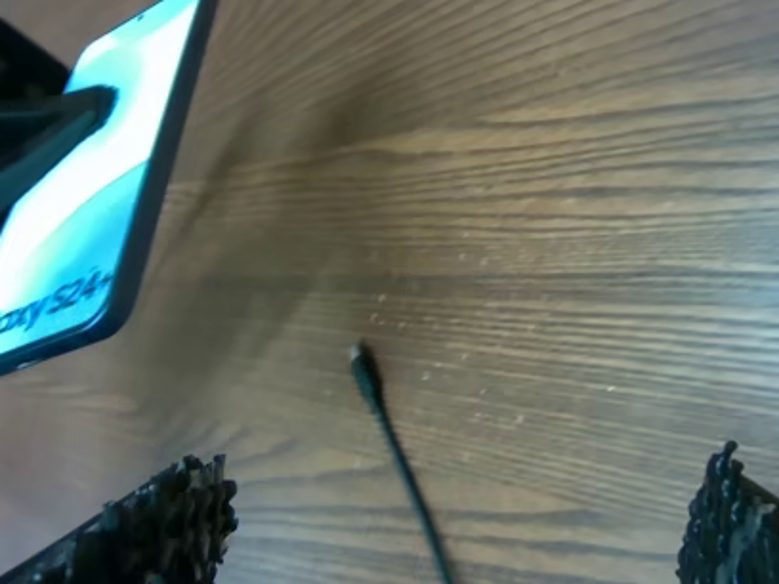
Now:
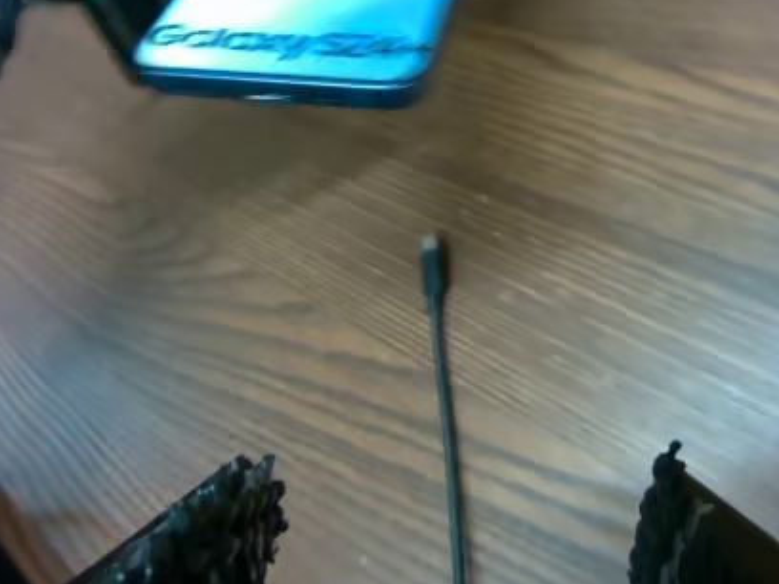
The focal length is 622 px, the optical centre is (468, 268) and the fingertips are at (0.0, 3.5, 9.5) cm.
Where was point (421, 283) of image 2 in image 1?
[359, 390]
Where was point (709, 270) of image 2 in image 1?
[579, 290]
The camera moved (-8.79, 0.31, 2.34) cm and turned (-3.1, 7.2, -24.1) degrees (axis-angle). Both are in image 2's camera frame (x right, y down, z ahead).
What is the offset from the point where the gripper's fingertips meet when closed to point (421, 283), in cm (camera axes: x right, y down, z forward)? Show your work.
Same point in image 1: (359, 390)
Lens distortion: small
Without the rotation = (359, 390) rotated by (3.1, -7.2, 24.1) degrees = (244, 287)
Parallax in x = 244 - 421 = -177 px
Pixels from centre = 244 - 468 = -224 px
Depth = (focal length · move right - pixels from centre · move ahead) / parallax = (622 · (-8.79) - (-224) · 2.34) / (-177) = (-5467.38 - (-524.16)) / (-177) = -4943.22 / (-177) = 27.9 cm
Right of the camera = (x - centre x) · depth / focal length = (421 - 468) · 27.9 / 622 = -2.1 cm
Down from the camera = (y - centre y) · depth / focal length = (283 - 268) · 27.9 / 622 = 0.7 cm
Offset = (right, down, depth) - fingertips = (-2.1, 0.7, 27.9) - (0.0, 3.5, 9.5) = (-2.1, -2.8, 18.4) cm
Between the fingers? no
